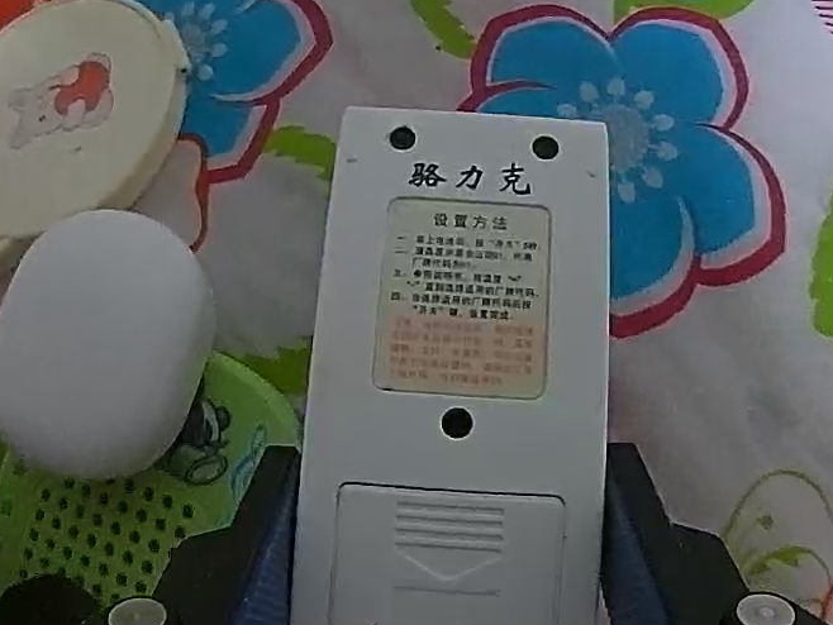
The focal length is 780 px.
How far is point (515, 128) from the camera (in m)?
0.12
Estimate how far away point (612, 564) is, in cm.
10.2
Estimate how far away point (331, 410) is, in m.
0.11
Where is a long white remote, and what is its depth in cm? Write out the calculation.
Location: (458, 377)
Edges: (300, 484), (602, 503)
Span in the image = sqrt((602 - 300)^2 + (503 - 484)^2) = 303 px
Real span: about 4.2 cm
Distance = focal length * real span / span in the image = 780 * 4.2 / 303 = 10.8 cm
